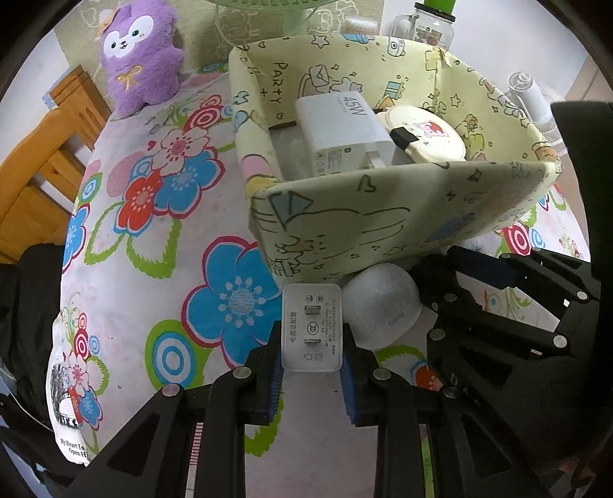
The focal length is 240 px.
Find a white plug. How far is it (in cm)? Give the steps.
Position in the image: (311, 325)
Endpoints: (311, 284), (311, 371)
Apparent size = 371 - 284 = 87 px
Real size ≈ 3.8 cm
Depth = focal length × real size / apparent size = 240 × 3.8 / 87 = 10.5 cm
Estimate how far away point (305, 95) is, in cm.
15.2
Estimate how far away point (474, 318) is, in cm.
7.4
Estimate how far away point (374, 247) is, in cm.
10.4
